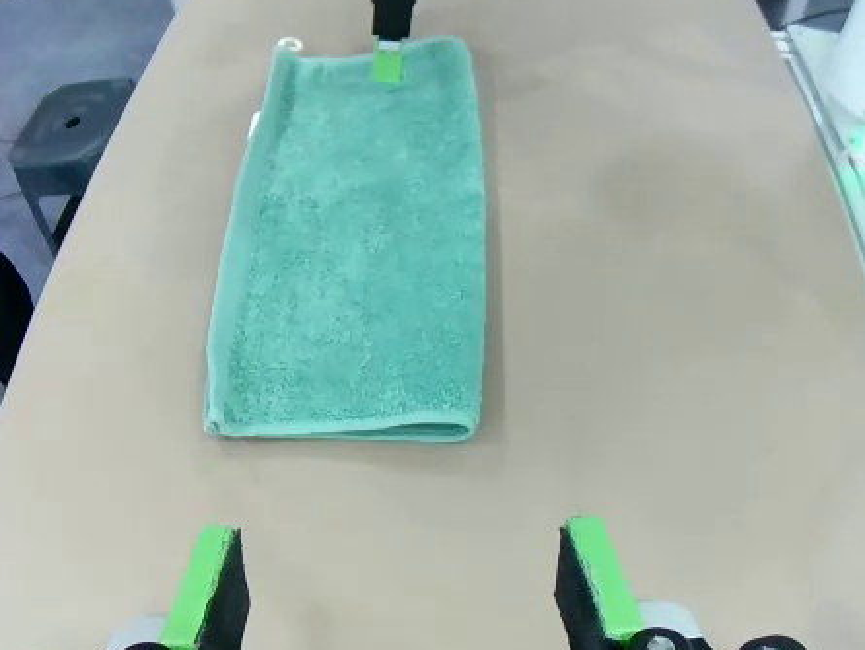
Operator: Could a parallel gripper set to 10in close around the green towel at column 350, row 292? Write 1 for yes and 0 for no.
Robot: 1
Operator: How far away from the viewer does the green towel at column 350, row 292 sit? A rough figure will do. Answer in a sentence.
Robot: Along the camera's viewing axis, the green towel at column 350, row 292 is 44cm out.
